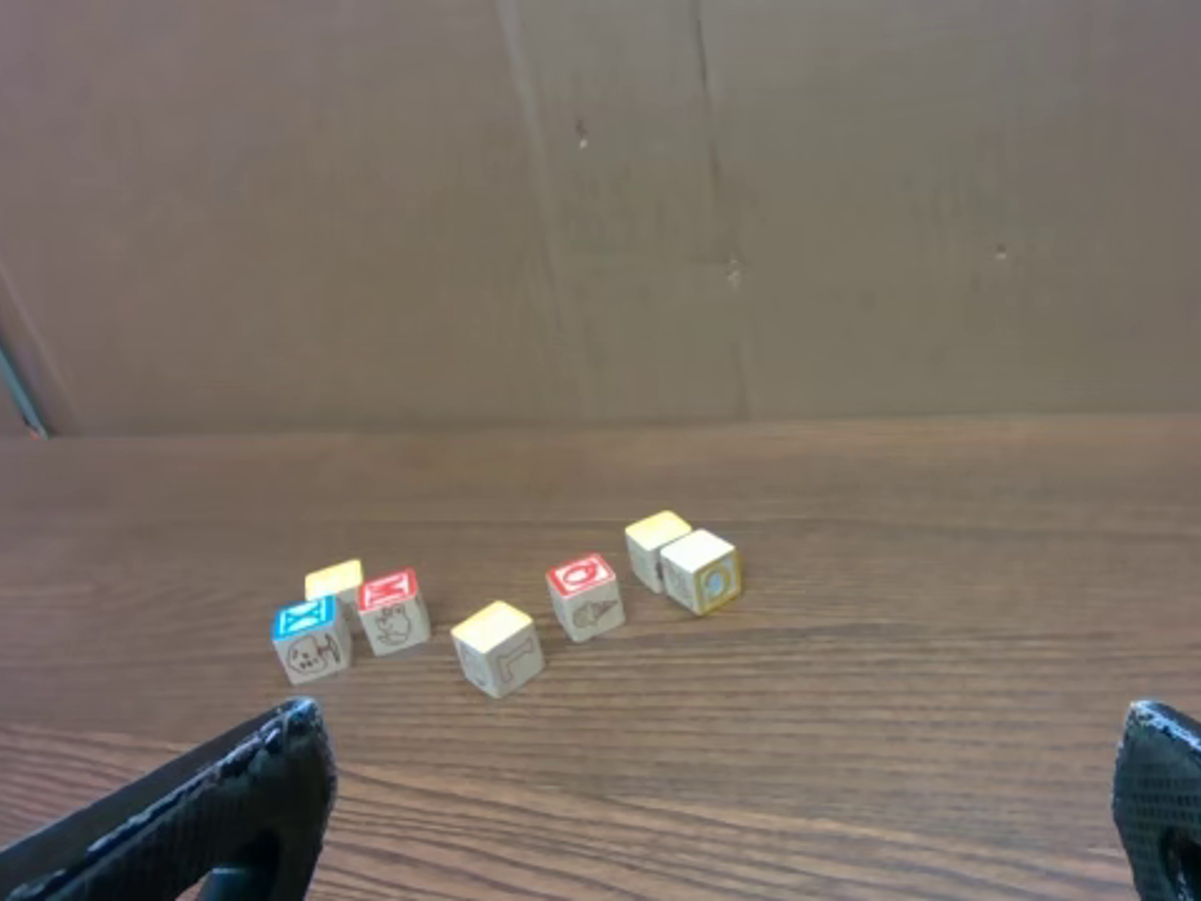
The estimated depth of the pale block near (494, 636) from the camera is thirty-nine centimetres.
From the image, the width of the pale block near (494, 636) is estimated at four centimetres.
